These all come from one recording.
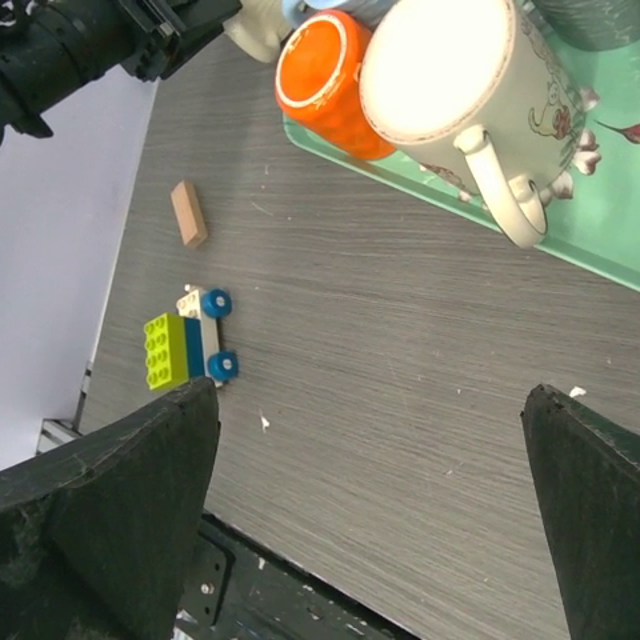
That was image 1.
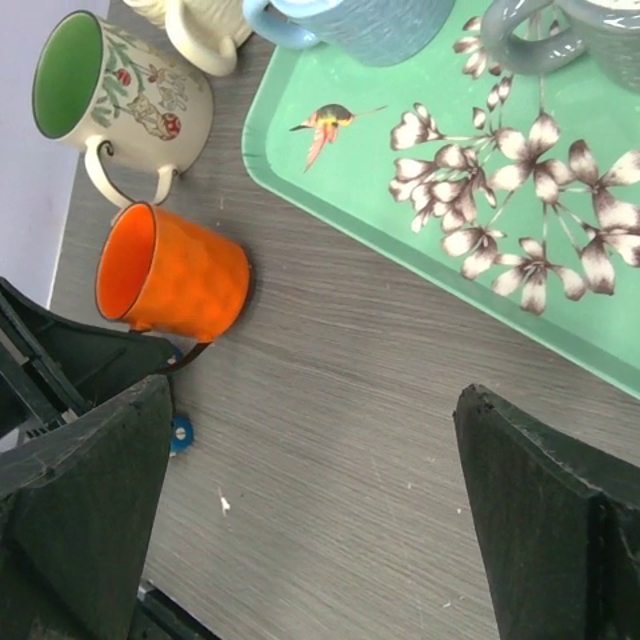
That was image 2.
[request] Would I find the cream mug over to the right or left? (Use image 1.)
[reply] right
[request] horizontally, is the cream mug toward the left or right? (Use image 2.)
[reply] left
